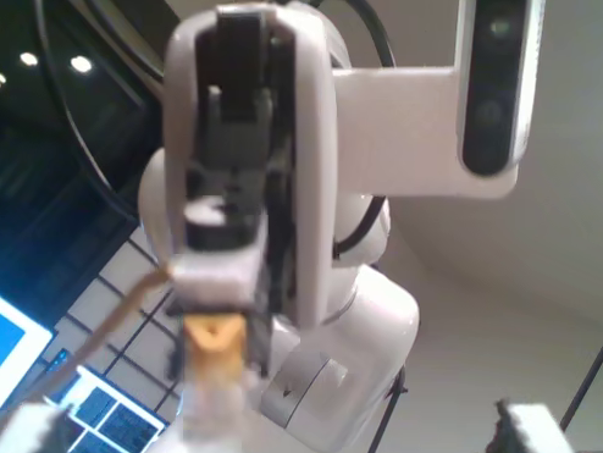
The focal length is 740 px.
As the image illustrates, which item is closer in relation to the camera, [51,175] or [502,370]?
[51,175]

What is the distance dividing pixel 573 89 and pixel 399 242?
1423 millimetres

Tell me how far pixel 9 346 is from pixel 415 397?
159.2 centimetres

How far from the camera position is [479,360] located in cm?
297.0

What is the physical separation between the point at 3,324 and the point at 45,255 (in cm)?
51.6

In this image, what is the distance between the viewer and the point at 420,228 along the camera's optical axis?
311.0 centimetres

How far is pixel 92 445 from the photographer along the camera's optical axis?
230.0 centimetres

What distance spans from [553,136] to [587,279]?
2.439 ft

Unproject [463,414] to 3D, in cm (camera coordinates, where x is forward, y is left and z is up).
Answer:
(282.7, -61.0, -70.8)

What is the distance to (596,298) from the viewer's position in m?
2.774

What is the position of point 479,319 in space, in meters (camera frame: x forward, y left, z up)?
(3.111, -0.740, -0.386)

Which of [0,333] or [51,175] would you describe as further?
[51,175]

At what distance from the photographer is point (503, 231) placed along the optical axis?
2759mm

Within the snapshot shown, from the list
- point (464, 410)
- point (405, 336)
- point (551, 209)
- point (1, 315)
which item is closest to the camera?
point (405, 336)

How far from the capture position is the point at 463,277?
325.6 cm

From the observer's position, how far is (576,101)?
6.653 feet

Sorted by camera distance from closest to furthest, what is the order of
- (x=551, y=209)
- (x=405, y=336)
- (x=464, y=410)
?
(x=405, y=336) → (x=551, y=209) → (x=464, y=410)

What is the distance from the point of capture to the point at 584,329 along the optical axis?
2.874 meters

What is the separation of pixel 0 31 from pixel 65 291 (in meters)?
0.873

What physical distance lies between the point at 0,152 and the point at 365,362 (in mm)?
2094

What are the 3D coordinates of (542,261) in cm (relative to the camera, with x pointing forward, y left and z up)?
(278.0, -89.6, -13.1)

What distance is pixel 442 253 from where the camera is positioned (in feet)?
10.412
